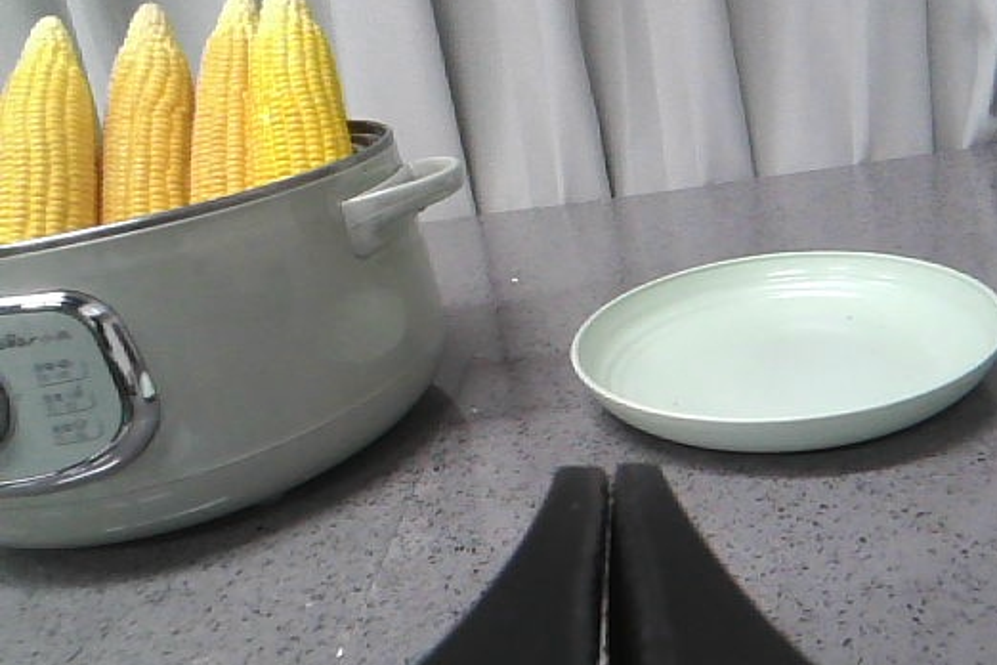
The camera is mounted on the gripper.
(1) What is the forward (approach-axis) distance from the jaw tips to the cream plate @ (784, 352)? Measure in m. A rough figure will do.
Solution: 0.32
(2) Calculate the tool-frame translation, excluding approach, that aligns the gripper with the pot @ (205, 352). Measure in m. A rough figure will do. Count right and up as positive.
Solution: [-0.15, -0.08]
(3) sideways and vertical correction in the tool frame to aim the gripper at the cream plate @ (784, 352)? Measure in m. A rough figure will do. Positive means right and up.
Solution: [0.09, -0.12]
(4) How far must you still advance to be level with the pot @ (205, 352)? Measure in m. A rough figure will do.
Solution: 0.23
